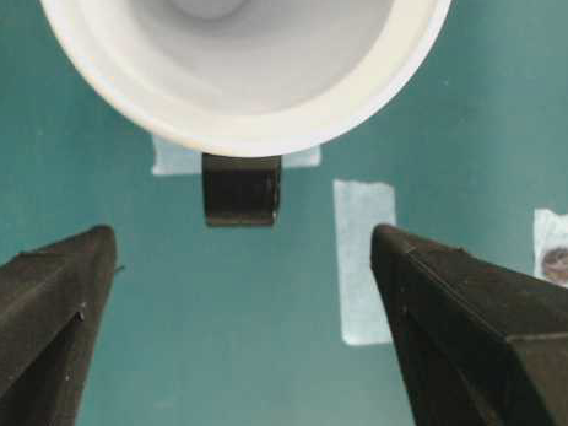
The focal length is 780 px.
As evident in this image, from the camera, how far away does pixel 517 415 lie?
0.287ft

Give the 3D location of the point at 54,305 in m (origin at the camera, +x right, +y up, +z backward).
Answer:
(-0.034, -0.014, -0.116)

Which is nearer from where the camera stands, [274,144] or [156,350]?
[274,144]

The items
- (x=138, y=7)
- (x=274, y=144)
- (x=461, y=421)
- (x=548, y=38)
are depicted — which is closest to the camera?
(x=461, y=421)

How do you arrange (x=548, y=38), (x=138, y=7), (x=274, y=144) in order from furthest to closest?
(x=548, y=38), (x=138, y=7), (x=274, y=144)

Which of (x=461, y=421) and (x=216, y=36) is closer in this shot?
(x=461, y=421)

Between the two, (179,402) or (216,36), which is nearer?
(216,36)

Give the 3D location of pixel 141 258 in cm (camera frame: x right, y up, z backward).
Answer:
(-4.3, -1.4, -23.6)

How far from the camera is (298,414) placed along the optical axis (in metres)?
0.240

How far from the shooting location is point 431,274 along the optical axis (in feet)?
0.393

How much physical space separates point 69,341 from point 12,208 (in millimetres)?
116

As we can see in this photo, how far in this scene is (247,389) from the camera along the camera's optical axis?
240 millimetres

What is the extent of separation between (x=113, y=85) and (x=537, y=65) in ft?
0.448

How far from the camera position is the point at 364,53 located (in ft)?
0.531

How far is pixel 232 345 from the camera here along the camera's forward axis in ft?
0.782

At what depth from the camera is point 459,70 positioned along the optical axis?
0.228 m

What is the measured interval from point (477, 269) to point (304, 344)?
124mm

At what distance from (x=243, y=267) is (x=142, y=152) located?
46mm

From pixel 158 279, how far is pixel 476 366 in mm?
150

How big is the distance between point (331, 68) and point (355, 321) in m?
0.094

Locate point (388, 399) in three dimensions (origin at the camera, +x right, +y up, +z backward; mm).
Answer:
(32, -57, -239)

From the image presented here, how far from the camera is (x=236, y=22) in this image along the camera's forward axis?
0.694ft

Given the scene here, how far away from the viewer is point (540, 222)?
0.232m
